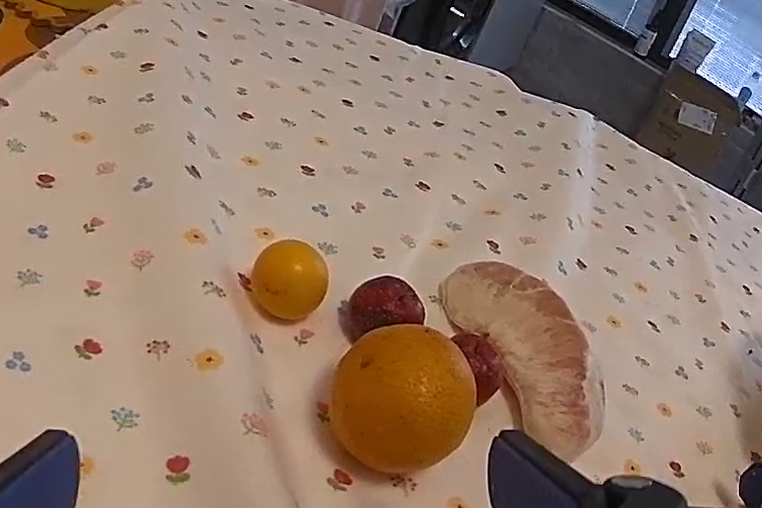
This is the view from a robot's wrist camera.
Operator: If a push sent the small yellow citrus at (289, 281) sliding toward the peeled pomelo segment at (538, 365), which direction would it head from the camera's viewpoint, left or right?
A: left
B: right
Robot: B
Operator: In the picture, if the peeled pomelo segment at (538, 365) slid a little to the left, would the sideways gap between the peeled pomelo segment at (538, 365) and the small yellow citrus at (289, 281) widen?
A: yes
B: no
Robot: B
Operator: If the gripper ignored the item closer to the image's bottom edge, which of the peeled pomelo segment at (538, 365) or the small yellow citrus at (289, 281) would it pick?
A: the small yellow citrus
B: the peeled pomelo segment
Robot: A
